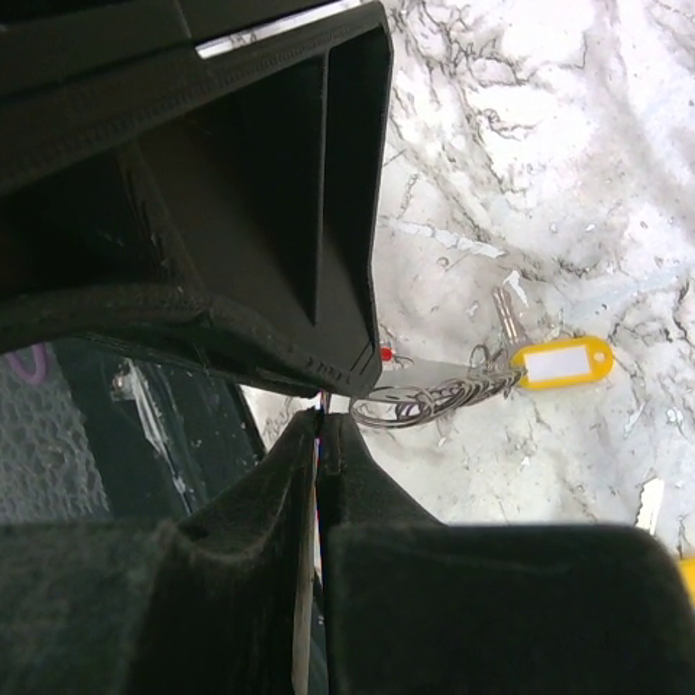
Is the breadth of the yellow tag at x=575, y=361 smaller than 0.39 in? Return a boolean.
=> false
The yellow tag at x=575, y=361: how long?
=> 1.6 in
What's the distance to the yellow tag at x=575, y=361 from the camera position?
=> 10.8 in
